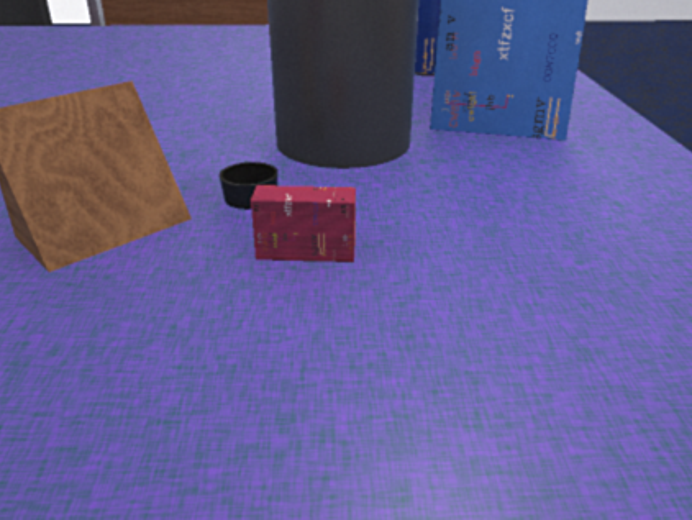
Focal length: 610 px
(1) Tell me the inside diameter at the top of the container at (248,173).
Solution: 1.7 inches
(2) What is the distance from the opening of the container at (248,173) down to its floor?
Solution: 0.8 inches
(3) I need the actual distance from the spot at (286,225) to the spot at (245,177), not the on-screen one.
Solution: 5.1 inches
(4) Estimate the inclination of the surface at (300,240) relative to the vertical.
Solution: 0°
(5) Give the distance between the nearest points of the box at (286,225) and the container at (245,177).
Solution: 2.1 inches
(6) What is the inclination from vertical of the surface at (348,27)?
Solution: 0°
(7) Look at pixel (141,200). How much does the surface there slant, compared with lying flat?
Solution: 56°
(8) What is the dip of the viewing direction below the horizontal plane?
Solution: 32°
